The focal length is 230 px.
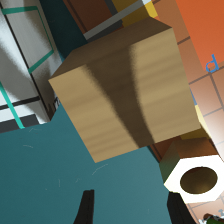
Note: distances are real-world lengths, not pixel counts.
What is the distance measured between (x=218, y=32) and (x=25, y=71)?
103 mm

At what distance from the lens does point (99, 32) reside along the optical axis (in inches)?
4.93

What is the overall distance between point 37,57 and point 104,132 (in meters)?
0.044

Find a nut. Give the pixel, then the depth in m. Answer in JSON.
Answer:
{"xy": [199, 180], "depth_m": 0.161}

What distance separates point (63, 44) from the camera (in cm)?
12.9

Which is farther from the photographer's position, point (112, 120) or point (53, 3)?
point (53, 3)

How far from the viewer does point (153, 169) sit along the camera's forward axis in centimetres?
16.9

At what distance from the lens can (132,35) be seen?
91mm

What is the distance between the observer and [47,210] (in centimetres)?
19.1

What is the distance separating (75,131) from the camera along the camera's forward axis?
15.5 centimetres

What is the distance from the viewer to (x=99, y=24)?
0.123 metres

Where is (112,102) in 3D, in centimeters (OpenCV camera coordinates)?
(0.0, -0.3, 8.6)

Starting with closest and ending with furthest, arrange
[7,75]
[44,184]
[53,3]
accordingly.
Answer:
[7,75]
[53,3]
[44,184]

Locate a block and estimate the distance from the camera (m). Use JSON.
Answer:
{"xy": [127, 90], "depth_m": 0.084}

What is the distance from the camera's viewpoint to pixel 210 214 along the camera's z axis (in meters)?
0.189

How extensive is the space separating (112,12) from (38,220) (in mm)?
178

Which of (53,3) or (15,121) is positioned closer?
(15,121)

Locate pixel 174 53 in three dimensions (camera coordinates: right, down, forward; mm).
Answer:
(21, -20, 77)

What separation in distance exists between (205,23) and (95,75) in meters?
0.078
